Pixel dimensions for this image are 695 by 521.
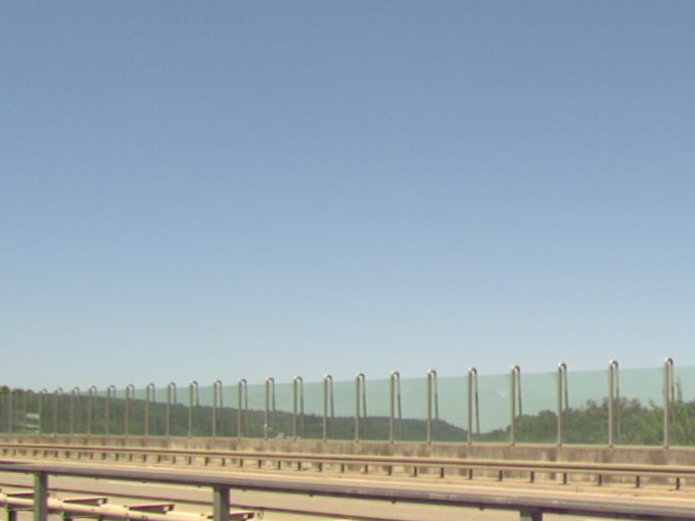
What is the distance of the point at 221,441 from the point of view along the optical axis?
45.5m

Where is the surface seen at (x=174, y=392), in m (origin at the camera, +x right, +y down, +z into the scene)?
(-7.79, 6.06, 49.55)

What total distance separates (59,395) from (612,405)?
3806 cm

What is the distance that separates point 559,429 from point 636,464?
10.3 feet

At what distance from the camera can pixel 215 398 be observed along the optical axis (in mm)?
46371

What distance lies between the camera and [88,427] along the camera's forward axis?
55.5m

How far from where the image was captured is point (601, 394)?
2910 cm

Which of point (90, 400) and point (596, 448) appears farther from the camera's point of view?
point (90, 400)

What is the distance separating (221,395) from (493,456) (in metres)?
17.2

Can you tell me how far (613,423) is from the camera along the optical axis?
94.7 ft

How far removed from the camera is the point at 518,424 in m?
32.1

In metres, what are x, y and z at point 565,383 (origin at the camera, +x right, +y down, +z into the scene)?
(6.69, 3.62, 30.78)

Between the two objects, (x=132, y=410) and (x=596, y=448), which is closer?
(x=596, y=448)

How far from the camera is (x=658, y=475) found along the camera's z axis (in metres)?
25.8

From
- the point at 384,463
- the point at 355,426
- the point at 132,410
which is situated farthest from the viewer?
the point at 132,410

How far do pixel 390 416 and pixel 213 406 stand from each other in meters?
12.1

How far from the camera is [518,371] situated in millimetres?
32320

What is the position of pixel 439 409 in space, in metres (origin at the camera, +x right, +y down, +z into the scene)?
(3.12, 4.88, 34.54)

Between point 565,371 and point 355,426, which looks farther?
point 355,426

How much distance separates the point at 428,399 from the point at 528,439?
15.7 feet

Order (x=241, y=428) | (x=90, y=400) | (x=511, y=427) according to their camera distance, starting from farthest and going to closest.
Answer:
(x=90, y=400)
(x=241, y=428)
(x=511, y=427)

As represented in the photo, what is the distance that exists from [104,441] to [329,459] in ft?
60.6

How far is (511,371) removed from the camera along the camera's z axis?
3221cm
